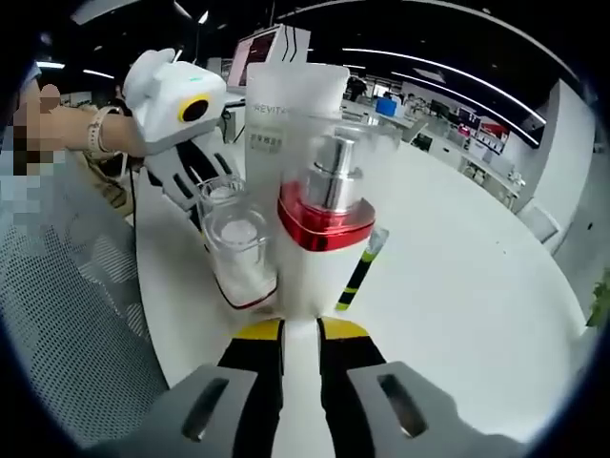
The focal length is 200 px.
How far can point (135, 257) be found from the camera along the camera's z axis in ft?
0.625

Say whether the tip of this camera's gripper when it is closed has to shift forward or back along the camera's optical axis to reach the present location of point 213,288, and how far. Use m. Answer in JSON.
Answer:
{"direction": "forward", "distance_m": 0.052}

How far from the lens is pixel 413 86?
3778 mm

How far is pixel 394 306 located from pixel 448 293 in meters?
0.095

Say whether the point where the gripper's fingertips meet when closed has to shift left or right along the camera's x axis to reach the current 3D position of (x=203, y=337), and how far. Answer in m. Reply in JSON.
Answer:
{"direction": "left", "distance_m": 0.097}

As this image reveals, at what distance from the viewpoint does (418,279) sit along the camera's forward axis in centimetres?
22.0

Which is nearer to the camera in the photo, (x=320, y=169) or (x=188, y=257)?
(x=320, y=169)

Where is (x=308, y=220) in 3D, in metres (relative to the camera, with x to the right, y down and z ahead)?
(0.002, -0.003, 0.075)

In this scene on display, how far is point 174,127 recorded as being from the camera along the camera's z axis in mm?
115

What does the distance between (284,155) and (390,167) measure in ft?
1.707

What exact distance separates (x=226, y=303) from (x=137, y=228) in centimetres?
19.1

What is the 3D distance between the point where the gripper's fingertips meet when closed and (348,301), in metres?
0.069

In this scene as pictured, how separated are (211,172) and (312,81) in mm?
137

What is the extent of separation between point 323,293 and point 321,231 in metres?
0.041

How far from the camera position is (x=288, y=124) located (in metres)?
0.084

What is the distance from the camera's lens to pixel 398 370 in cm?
5.5

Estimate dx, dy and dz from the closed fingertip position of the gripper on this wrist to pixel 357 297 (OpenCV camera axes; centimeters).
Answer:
(4.5, 1.4, 6.7)

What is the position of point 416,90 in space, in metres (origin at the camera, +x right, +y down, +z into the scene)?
(3.030, -3.736, 3.782)

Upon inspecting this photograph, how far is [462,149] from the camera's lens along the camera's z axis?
2.016 metres

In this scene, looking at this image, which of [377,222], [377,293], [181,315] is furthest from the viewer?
[377,222]

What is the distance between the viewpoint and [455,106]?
3300 millimetres

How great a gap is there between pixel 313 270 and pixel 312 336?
0.103 metres

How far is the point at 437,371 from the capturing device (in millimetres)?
127

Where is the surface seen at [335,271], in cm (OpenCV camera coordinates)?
(1.5, 1.9, 8.9)

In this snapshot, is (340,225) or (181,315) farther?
(181,315)

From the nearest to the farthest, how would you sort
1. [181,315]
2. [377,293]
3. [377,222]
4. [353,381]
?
1. [353,381]
2. [181,315]
3. [377,293]
4. [377,222]

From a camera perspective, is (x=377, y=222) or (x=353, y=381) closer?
(x=353, y=381)
